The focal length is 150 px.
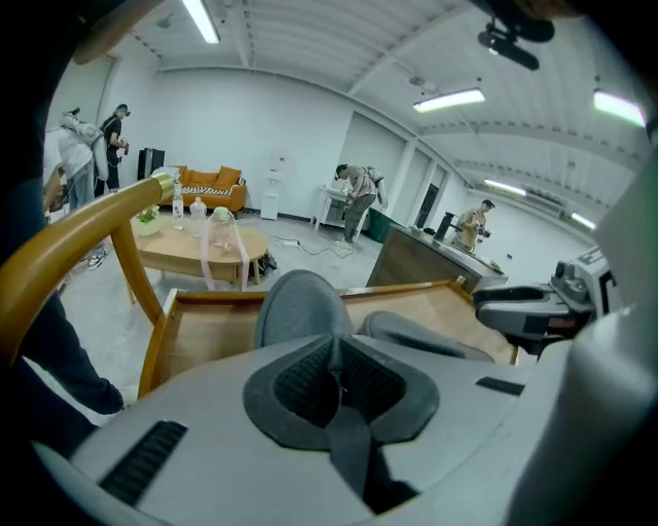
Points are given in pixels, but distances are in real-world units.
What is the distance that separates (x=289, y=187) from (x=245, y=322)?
3115 millimetres

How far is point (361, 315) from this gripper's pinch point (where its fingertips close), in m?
0.128

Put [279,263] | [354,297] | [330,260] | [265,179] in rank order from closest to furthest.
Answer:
[354,297] < [279,263] < [330,260] < [265,179]

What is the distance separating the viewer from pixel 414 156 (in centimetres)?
326.4

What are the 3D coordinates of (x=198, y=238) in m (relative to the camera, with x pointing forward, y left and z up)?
(0.653, 0.696, 0.112)

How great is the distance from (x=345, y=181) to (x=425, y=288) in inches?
125.92

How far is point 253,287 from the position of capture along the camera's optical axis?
1.133 meters

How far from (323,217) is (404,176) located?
2379mm

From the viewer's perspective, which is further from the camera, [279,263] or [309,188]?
[309,188]

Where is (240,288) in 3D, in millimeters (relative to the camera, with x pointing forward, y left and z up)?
(691, 459, -137)

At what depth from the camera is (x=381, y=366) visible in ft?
0.220

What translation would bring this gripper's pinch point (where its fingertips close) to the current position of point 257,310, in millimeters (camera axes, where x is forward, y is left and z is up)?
(68, 103, -10)

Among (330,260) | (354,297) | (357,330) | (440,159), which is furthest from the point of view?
(440,159)

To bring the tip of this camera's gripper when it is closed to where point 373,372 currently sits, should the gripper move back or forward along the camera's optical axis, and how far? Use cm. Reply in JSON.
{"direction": "back", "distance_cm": 3.8}

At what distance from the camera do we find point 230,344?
0.133m

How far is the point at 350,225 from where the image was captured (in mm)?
2486

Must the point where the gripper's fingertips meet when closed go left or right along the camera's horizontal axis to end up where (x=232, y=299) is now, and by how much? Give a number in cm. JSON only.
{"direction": "left", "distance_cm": 13.0}

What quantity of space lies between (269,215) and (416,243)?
2.662 m

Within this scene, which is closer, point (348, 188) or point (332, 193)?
point (332, 193)

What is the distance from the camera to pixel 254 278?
114.8cm

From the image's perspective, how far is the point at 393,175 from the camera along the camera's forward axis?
3374 mm

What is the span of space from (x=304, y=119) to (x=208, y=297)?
3.360 metres

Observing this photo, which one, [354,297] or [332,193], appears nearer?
[354,297]

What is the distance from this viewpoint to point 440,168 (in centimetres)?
365.3

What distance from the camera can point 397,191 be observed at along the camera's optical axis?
3.503m

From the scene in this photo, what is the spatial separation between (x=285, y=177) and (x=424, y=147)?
3.465 meters

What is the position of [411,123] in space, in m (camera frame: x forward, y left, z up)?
(2.531, -1.717, 3.008)
